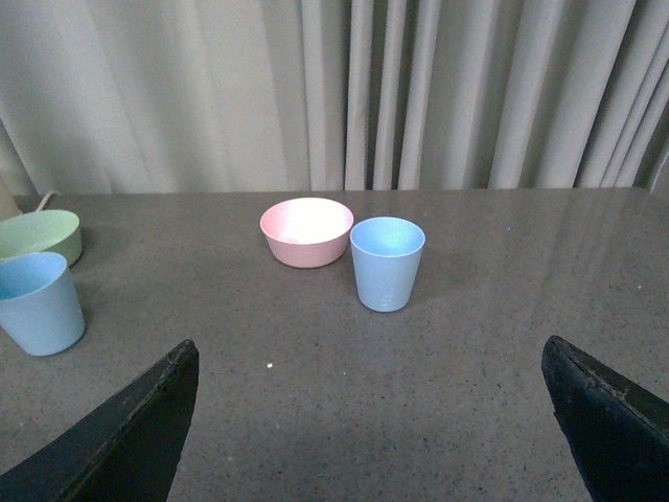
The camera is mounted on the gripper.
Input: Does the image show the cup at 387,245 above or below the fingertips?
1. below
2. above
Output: 2
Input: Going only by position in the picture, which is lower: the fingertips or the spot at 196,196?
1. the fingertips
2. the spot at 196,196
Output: 1
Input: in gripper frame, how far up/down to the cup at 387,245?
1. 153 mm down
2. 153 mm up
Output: 1
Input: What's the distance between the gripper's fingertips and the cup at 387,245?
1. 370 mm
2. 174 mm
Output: 1
